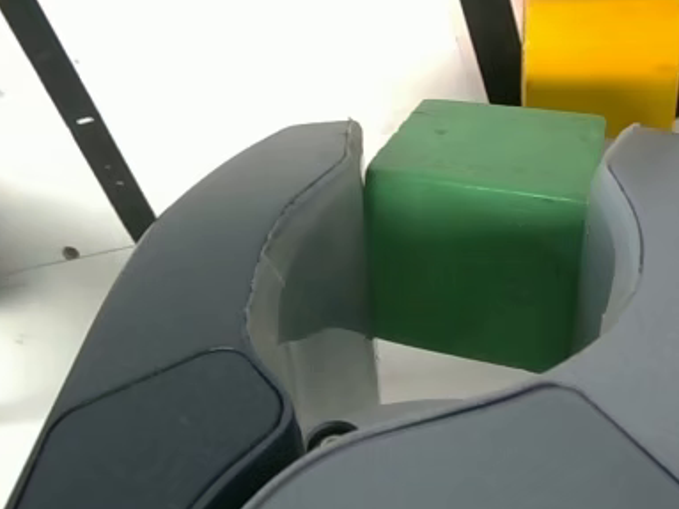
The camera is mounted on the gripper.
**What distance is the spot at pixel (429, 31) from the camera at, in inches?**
10.3

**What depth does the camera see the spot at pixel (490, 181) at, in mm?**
114

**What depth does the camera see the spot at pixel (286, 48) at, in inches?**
11.0

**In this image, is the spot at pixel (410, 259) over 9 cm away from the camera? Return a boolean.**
True

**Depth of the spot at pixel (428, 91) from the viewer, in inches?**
10.9

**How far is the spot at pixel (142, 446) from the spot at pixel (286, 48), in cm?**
23.3

